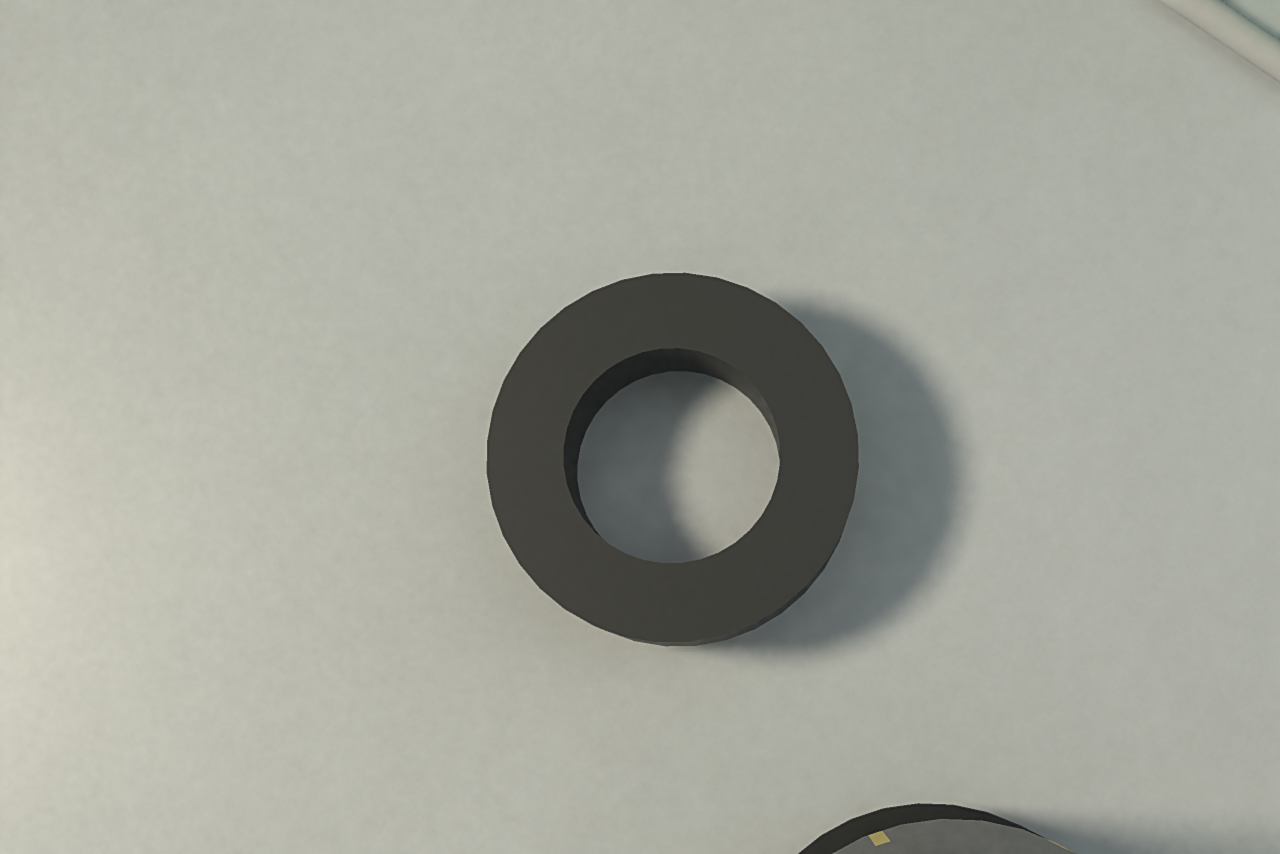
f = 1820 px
I need to know if the point at column 234, row 720 is closer than 50cm to the camera. Write 1 for yes and 0 for no. 1
I need to know if the point at column 880, row 457 is closer than 10cm to the camera. Write 1 for yes and 0 for no. 0
I need to know if the point at column 144, row 711 is closer than 14cm to the camera. Write 1 for yes and 0 for no. 0
I need to know if the point at column 990, row 853 is closer than 39cm to the camera. Write 1 for yes and 0 for no. 1
I need to know if the point at column 800, row 443 is closer than 10cm to the camera. Write 1 for yes and 0 for no. 0
I need to know if the point at column 499, row 135 is closer than 13cm to the camera. Write 1 for yes and 0 for no. 0
From the camera, how far is the point at column 1272, row 161 (centimetres)? 28.6cm.
